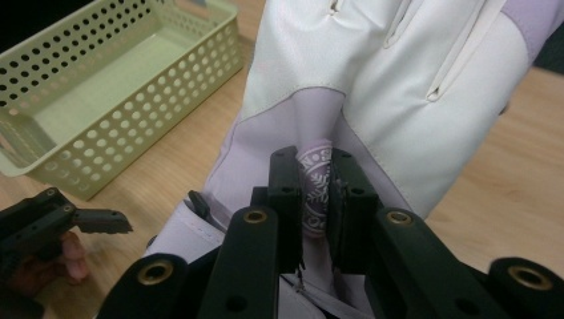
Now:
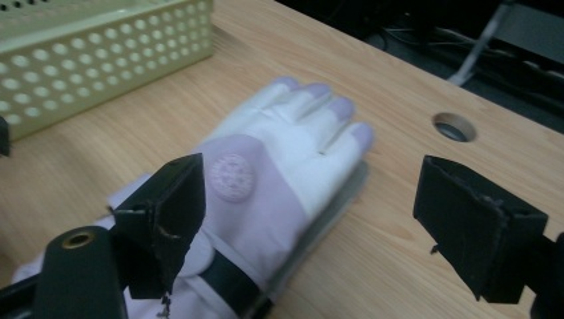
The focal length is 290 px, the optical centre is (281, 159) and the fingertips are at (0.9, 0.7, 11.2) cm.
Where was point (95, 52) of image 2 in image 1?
[152, 99]
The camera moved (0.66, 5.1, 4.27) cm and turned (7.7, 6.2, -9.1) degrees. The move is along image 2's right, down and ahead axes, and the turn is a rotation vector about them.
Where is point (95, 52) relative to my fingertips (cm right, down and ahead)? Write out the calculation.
Match in image 1: (152, 99)
Lens distortion: small
With the camera's turn undone = (152, 99) rotated by (-7.7, -6.2, 9.1) degrees = (125, 114)
Disparity in y = 114 - 52 = 62 px
Pixels from centre = 114 - 159 = -45 px
Depth = (focal length * move down - pixels from centre * move ahead) / disparity = (290 * 5.1 - (-45) * 4.27) / 62 = (1479 - (-192.15)) / 62 = 1671.15 / 62 = 27.0 cm
Right of the camera: about -17.6 cm
Down from the camera: about -10.0 cm
Offset = (right, down, depth) - fingertips = (-17.6, -10.0, 27.0) - (0.9, 0.7, 11.2) = (-18.5, -10.7, 15.8) cm
If I closed now, would that point be between the fingertips? no
